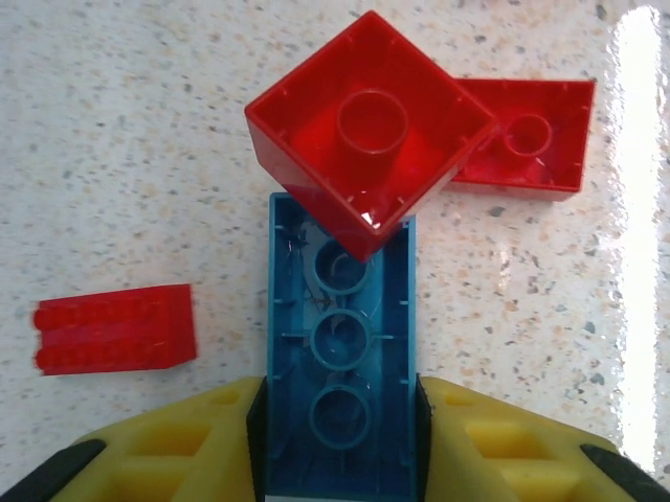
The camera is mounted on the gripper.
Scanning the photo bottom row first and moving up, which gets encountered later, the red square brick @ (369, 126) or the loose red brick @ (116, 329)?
the red square brick

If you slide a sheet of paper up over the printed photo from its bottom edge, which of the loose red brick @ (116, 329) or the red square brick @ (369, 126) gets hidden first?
the loose red brick

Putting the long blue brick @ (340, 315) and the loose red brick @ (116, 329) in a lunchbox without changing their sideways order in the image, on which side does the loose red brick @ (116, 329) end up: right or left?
left

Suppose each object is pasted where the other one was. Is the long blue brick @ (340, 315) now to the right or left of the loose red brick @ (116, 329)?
left

